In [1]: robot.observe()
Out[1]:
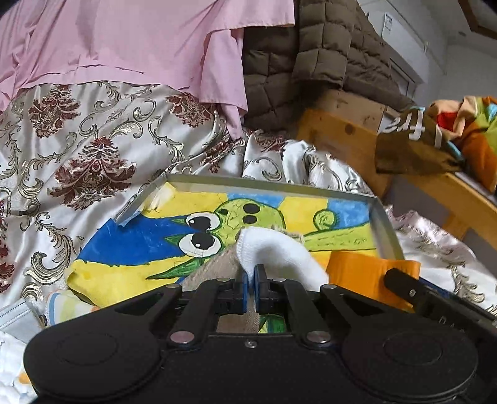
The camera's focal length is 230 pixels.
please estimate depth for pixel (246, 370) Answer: About 4.8 centimeters.
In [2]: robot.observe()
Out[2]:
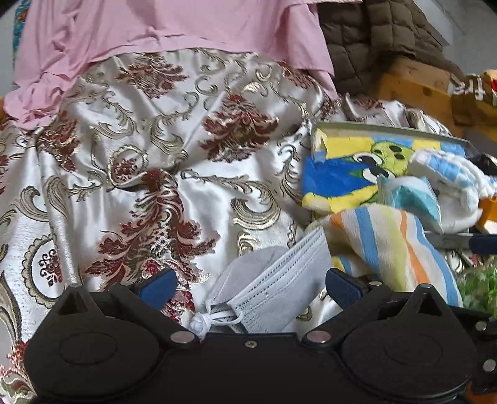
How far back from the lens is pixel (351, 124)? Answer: That's 37.4 centimeters.
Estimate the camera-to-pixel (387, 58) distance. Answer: I'd estimate 50.0 centimeters.
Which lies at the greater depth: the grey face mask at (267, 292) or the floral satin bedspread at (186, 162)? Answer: The floral satin bedspread is more distant.
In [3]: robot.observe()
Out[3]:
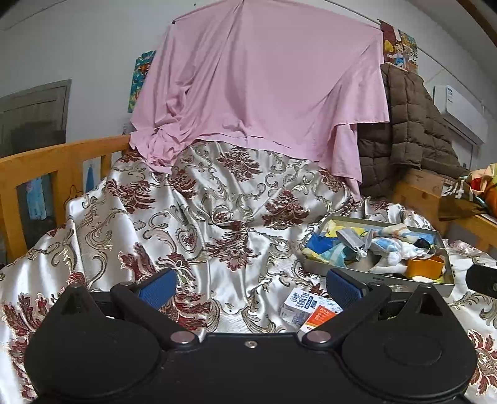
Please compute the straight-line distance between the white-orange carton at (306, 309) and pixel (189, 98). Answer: My estimate is 105.0 centimeters.
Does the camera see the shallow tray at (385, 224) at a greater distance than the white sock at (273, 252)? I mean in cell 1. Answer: Yes
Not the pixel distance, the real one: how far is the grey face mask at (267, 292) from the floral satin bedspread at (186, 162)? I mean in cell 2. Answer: I get 24.8 centimeters.
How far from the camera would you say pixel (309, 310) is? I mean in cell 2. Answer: 16.2 centimeters.
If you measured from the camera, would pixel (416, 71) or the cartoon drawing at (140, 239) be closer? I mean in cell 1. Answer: It looks like the cartoon drawing at (140, 239) is nearer.
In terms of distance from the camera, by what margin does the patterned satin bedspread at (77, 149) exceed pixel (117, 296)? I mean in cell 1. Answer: I'd say 11.7 centimeters.
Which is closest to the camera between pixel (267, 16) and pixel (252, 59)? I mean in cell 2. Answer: That's pixel (252, 59).
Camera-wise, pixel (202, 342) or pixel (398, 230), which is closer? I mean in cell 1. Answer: Pixel (202, 342).
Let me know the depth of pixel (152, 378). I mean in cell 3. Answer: Around 4.1 centimeters.
